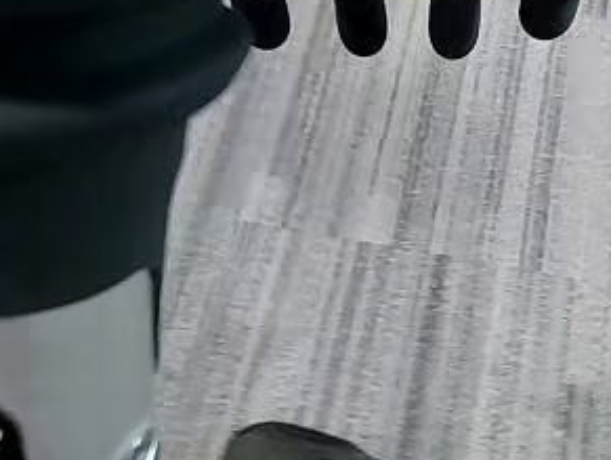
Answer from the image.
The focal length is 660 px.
**How much depth separates point (38, 393) from point (397, 112) (cm)? Digits only.**
53.2

**Checking: how far is point (208, 410) from point (76, 297) (cm)? Digits only.**
50.6

**which is deeper point (76, 297) or point (427, 234)**
point (427, 234)

**Distance between point (397, 112) and point (525, 137) please
I need it in cm. Digits only.**
11.9

**how far is it point (427, 234) to point (38, 393)
I need it in cm. Digits only.**
50.5

